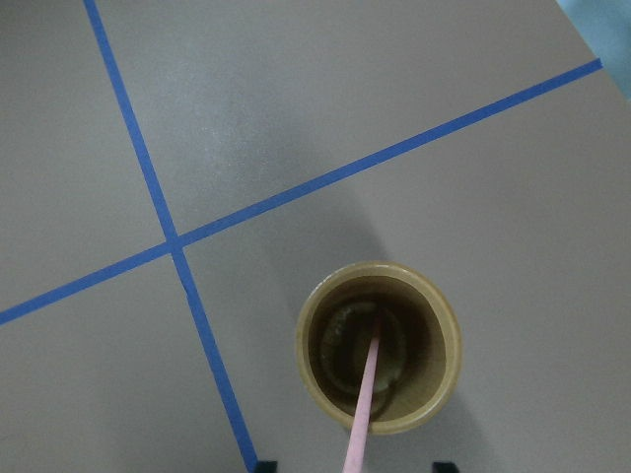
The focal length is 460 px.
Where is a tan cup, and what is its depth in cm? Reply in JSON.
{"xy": [433, 314], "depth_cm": 23.7}
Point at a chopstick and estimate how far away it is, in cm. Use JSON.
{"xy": [367, 395], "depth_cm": 22.7}
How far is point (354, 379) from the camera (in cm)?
32.7
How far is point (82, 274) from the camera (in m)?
0.37
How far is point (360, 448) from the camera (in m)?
0.19
